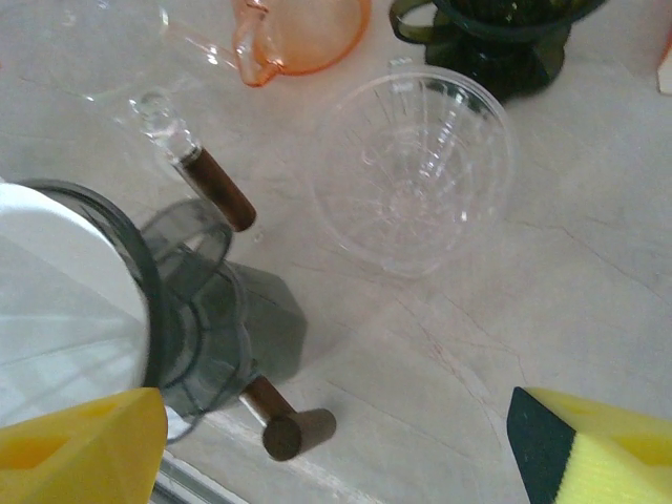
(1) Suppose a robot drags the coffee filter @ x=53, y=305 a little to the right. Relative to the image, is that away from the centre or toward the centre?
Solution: toward the centre
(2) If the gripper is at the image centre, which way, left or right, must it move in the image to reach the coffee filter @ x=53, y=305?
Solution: left
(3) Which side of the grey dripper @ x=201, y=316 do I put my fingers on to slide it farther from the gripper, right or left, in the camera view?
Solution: right
